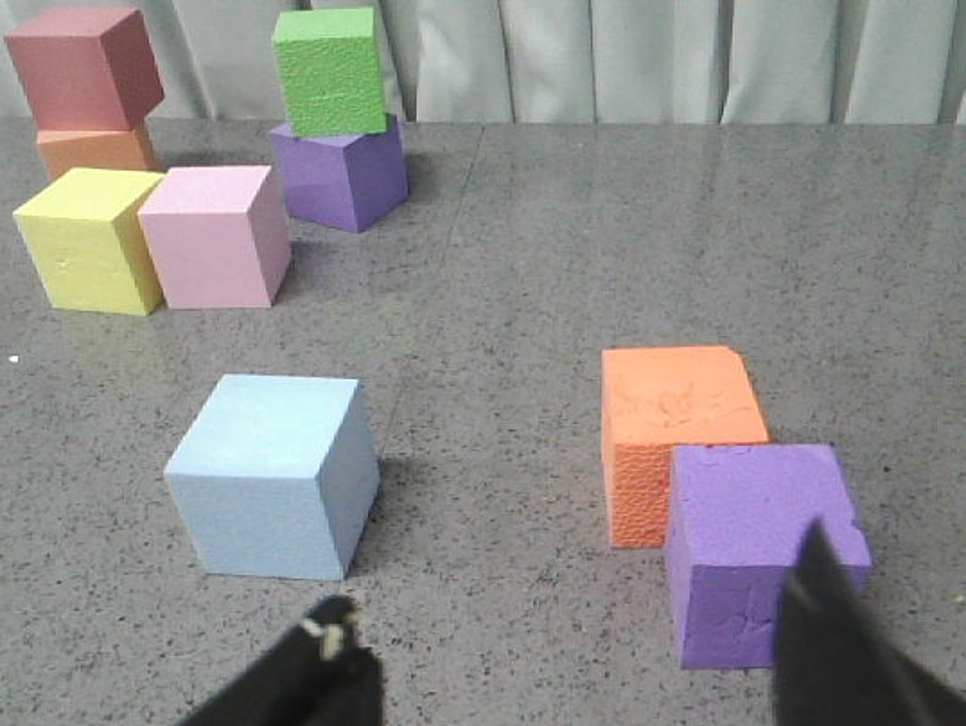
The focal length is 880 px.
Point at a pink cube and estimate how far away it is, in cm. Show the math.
Position in the image: (212, 223)
Edge pixels: (146, 239), (288, 235)
Apparent span = sqrt((288 - 146)^2 + (239 - 235)^2) = 142 px
True span ≈ 8.3 cm
Depth = focal length * true span / apparent span = 880 * 8.3 / 142 = 51.4 cm
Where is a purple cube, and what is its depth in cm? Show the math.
Position in the image: (744, 502)
Edge pixels: (765, 444), (769, 663)
Apparent span = sqrt((769 - 765)^2 + (663 - 444)^2) = 219 px
True span ≈ 8.0 cm
Depth = focal length * true span / apparent span = 880 * 8.0 / 219 = 32.1 cm
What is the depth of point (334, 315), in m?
0.518
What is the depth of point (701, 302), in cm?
52.2
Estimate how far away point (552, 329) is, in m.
0.503
